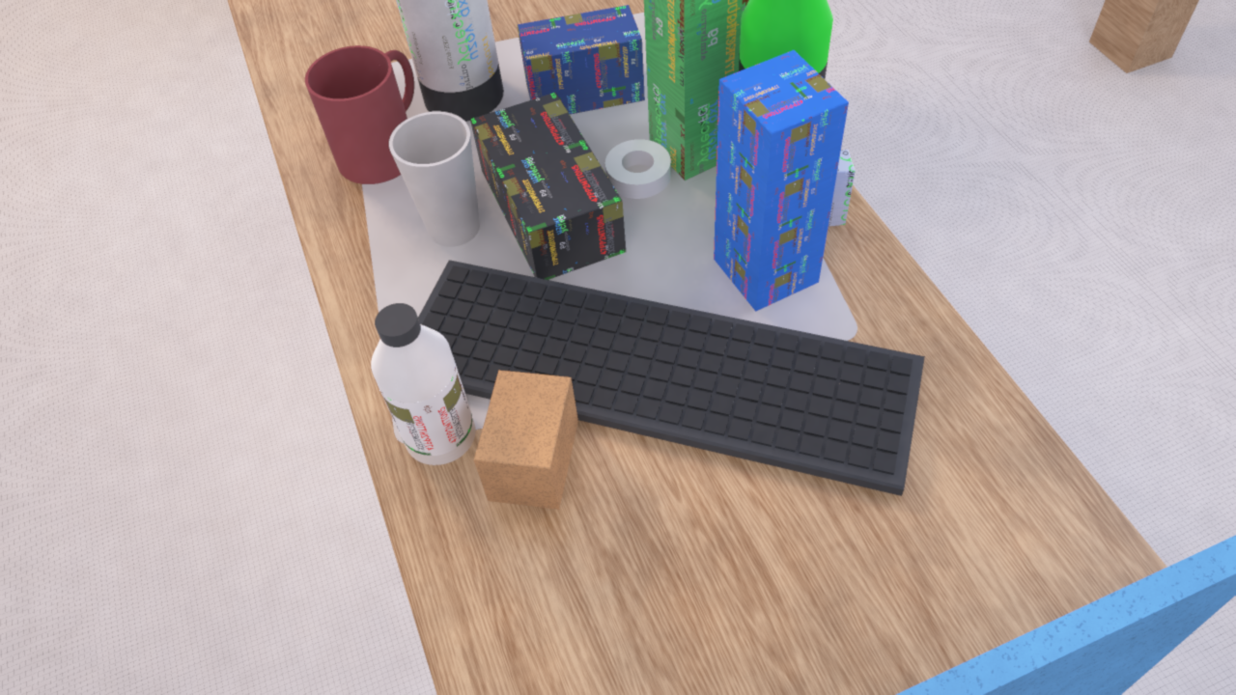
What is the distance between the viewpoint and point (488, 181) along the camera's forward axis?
0.981 metres

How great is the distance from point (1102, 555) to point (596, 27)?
673 mm

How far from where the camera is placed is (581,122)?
1035 mm

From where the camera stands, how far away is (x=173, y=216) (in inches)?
84.62

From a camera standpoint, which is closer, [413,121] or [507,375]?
[507,375]

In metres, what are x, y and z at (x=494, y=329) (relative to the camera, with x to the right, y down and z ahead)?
(-0.107, -0.016, 0.853)

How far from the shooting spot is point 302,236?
0.958m

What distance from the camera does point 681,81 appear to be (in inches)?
34.66

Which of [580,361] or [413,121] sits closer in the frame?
[580,361]

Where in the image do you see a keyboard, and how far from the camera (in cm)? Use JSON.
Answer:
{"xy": [688, 374], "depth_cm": 81.4}

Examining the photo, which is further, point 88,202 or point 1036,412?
point 88,202

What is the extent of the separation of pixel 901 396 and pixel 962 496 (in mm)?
91

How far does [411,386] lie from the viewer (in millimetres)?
708

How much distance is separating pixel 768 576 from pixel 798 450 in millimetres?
104

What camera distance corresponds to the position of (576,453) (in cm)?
79.5

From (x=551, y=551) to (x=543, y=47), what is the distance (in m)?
0.518

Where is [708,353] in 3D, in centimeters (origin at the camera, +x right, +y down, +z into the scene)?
(7.6, 0.5, 82.9)

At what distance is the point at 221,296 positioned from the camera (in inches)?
78.80
